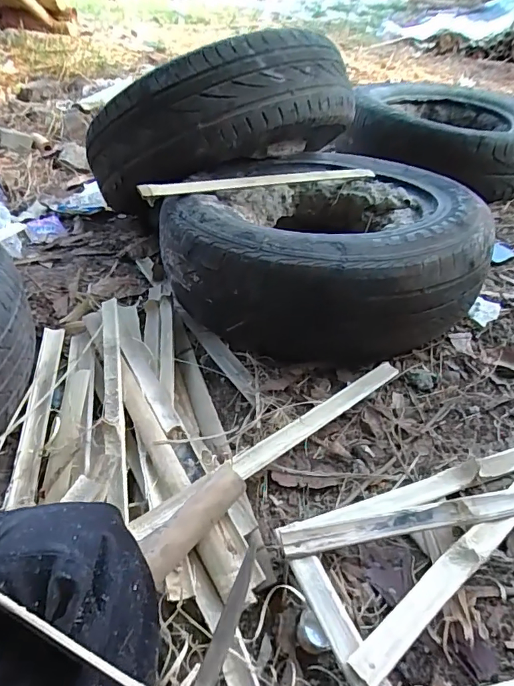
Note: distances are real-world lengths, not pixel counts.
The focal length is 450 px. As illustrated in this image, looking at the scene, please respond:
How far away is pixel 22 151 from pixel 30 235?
1.626 feet

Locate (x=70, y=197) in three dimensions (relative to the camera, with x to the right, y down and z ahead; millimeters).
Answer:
(-534, -416, 1299)

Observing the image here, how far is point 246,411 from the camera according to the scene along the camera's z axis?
66.4 centimetres

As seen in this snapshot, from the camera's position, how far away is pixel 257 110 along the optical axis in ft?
2.708

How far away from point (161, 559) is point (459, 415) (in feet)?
1.533

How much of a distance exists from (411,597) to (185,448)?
0.294m

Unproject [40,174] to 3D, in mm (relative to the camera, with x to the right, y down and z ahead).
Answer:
(-659, -514, 1384)

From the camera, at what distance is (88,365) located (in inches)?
26.29

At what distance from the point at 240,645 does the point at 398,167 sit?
91.7 cm

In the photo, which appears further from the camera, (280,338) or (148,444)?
(280,338)

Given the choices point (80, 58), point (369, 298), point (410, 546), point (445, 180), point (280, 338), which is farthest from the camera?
point (80, 58)

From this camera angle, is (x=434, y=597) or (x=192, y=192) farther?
(x=192, y=192)

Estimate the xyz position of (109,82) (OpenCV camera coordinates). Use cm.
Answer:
(-56.6, -99.6, 173.8)

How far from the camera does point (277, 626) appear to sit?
1.481ft

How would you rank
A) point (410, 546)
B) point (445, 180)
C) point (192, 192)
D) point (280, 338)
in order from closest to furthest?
point (410, 546)
point (280, 338)
point (192, 192)
point (445, 180)

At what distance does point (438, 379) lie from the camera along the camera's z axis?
2.358ft

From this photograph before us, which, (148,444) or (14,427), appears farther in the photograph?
(14,427)

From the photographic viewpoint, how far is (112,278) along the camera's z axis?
93.6cm

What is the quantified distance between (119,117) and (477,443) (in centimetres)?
82.4

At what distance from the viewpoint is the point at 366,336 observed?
667 millimetres

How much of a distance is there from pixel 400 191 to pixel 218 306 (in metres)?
0.460

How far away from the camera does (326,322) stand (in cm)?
65.1

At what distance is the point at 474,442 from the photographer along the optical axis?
634 millimetres
